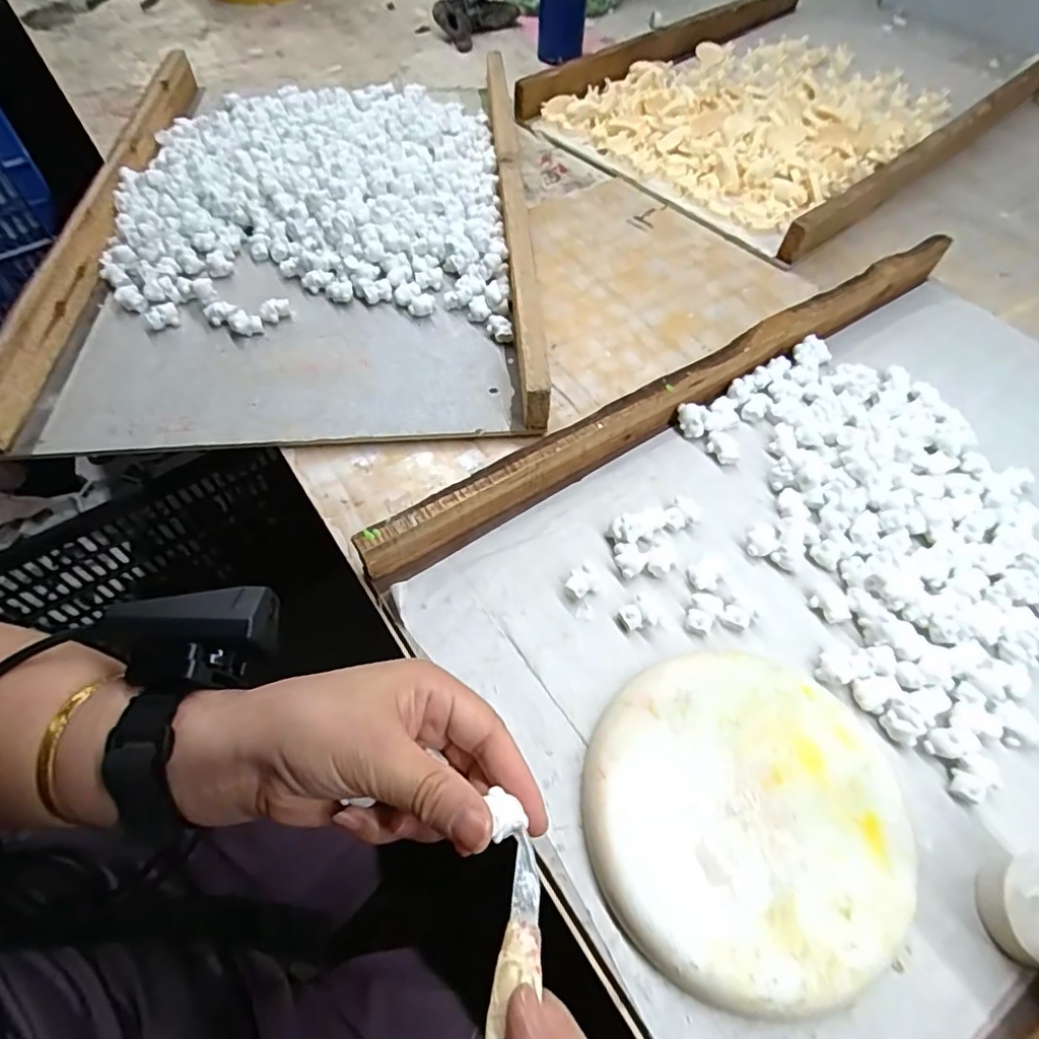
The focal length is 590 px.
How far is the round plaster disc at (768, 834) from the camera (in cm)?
30.6
